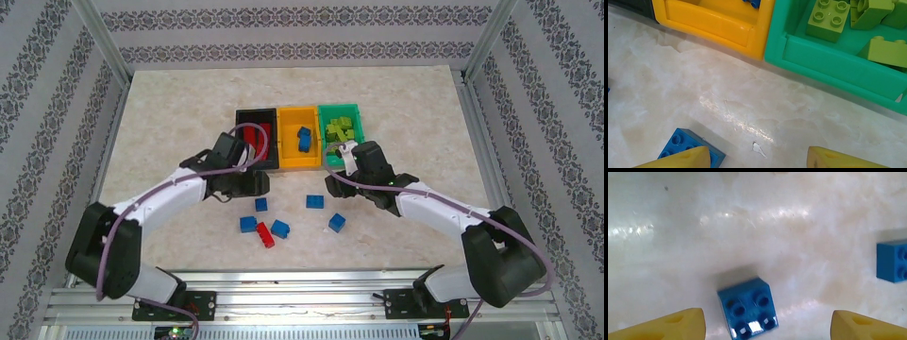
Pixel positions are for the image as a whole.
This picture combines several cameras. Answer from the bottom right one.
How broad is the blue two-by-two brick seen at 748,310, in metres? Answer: Roughly 0.031 metres.
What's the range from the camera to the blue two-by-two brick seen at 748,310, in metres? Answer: That's 0.145 metres.
